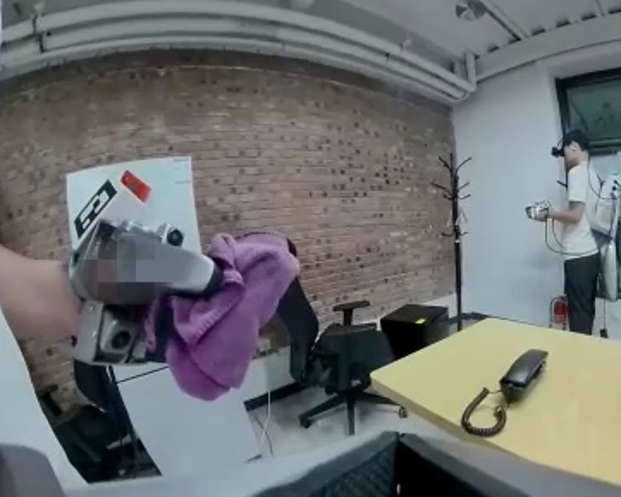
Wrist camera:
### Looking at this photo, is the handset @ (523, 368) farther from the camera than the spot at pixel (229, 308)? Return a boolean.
True

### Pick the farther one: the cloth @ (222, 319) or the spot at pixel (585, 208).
The spot at pixel (585, 208).

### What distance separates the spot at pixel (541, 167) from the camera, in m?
About 1.559 metres.

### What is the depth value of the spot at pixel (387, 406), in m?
About 1.244 metres.

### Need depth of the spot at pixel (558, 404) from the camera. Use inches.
About 9.6 inches.

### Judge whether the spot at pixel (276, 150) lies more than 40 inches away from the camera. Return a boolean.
True

